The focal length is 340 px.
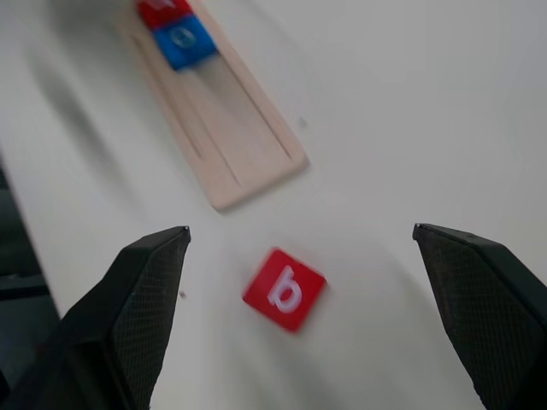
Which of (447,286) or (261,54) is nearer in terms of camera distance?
(447,286)

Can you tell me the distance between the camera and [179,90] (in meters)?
0.206

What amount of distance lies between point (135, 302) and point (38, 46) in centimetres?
23.8

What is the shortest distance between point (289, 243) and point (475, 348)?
11.5 cm

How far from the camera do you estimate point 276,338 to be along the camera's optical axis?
0.549ft

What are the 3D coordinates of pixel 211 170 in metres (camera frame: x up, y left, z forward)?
(0.020, 0.033, 0.193)

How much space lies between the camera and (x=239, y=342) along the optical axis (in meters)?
0.166

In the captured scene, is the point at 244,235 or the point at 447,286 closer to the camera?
the point at 447,286

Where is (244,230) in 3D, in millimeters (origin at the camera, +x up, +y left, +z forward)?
(-14, 13, 185)

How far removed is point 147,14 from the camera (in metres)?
0.218

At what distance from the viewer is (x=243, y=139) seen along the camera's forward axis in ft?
0.652

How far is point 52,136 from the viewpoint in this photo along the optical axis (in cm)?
20.3

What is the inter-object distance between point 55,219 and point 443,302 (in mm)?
193

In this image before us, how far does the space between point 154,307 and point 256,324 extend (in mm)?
104

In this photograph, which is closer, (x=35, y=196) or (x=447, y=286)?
(x=447, y=286)

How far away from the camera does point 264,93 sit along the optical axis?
0.685ft

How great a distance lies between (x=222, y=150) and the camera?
0.196 meters

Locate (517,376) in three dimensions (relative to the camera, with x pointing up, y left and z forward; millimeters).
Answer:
(-32, -46, 62)

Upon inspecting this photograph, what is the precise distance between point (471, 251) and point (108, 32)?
0.799 ft

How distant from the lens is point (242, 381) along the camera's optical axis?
162 mm

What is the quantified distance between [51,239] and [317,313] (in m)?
0.149
